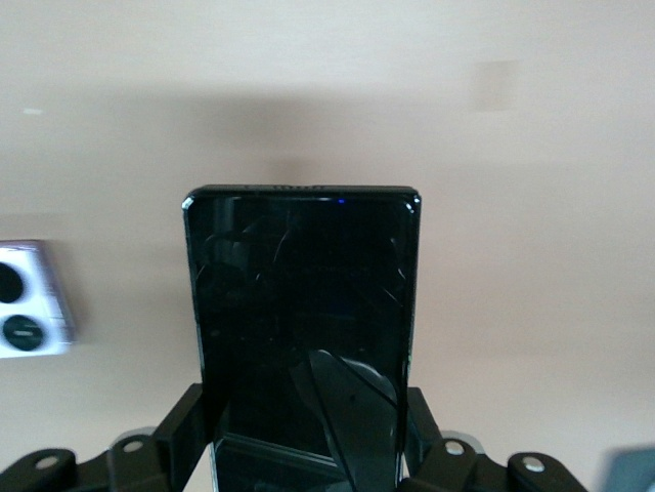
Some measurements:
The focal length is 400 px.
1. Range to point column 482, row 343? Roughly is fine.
34 cm.
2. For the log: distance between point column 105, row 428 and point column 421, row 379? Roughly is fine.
28 cm.
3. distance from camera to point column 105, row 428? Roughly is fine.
34 cm.
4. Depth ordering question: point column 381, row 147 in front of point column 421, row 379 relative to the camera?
Yes.
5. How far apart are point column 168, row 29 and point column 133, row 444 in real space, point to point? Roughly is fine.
21 cm.
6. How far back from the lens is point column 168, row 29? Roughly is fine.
22 cm.
